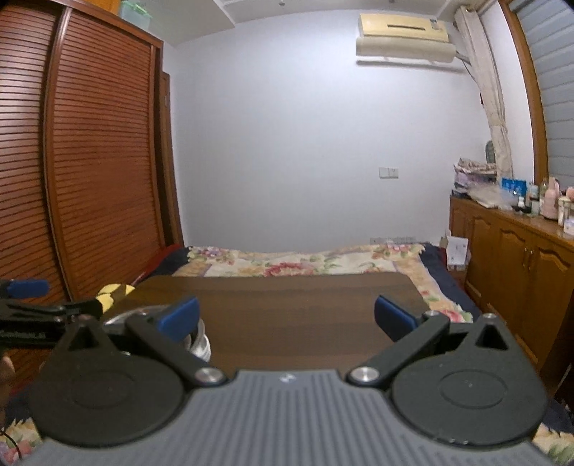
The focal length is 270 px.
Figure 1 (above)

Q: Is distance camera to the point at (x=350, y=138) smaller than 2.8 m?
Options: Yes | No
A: Yes
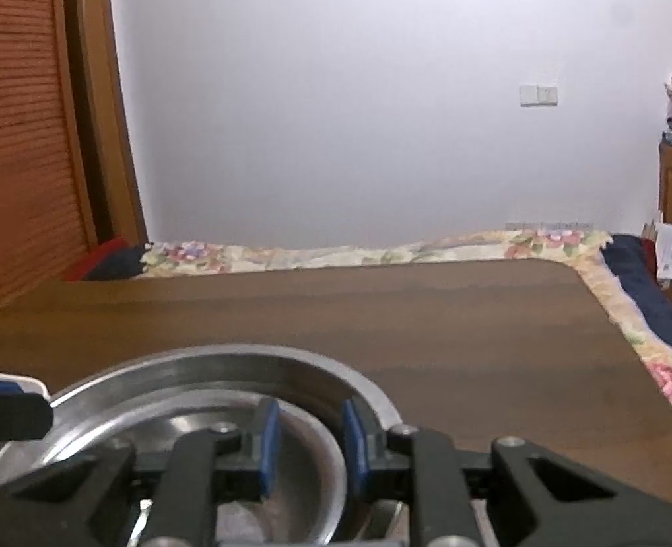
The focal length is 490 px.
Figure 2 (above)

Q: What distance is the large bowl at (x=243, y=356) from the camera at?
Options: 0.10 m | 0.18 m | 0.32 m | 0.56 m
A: 0.18 m
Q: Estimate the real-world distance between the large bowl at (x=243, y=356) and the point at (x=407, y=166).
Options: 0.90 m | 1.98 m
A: 1.98 m
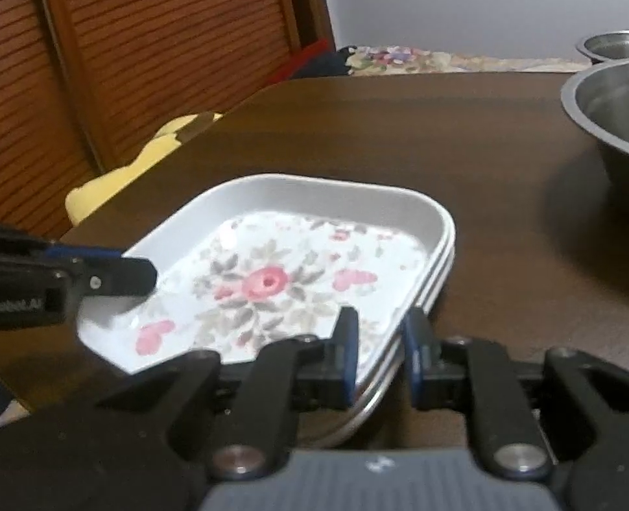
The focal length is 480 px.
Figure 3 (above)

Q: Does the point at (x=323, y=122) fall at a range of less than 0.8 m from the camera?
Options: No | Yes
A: Yes
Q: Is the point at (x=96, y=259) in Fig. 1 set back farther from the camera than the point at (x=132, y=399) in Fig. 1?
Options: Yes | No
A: Yes
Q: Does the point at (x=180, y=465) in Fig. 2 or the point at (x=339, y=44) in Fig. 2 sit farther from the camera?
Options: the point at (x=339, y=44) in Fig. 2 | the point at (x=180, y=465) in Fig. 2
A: the point at (x=339, y=44) in Fig. 2
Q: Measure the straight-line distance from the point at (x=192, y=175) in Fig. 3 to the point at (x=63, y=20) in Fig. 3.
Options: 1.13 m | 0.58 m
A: 0.58 m
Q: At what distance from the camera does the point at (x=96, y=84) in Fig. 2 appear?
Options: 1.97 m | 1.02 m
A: 1.97 m
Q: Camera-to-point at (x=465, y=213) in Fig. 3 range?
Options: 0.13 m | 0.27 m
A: 0.27 m
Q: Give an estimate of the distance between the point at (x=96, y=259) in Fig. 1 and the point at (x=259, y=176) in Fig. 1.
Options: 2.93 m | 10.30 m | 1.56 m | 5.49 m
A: 1.56 m
